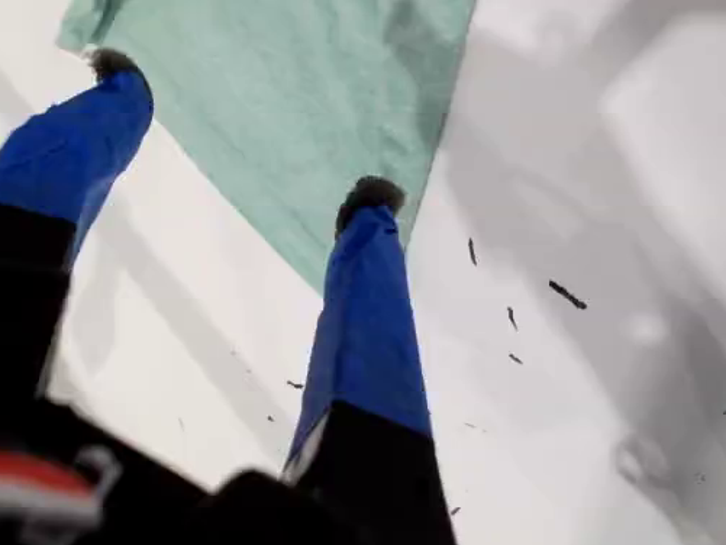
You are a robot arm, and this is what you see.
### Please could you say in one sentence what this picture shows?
The picture shows a gripper's two blue-wrapped fingers over a light green cloth on a white surface dotted with small dark scraps.

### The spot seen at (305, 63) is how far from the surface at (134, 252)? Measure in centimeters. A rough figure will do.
The distance is about 17 centimetres.

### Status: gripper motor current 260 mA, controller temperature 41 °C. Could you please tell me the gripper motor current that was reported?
The reported gripper motor current is 260 mA.

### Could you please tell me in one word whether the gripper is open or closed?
Open

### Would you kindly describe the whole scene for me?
A gripper with two black fingers wrapped in blue, each with a dark, worn-looking tip, reaches over a white surface. A piece of light green fabric lies beneath the fingertips. Small dark scraps are scattered on the surface, and soft grey shadows fall across it.

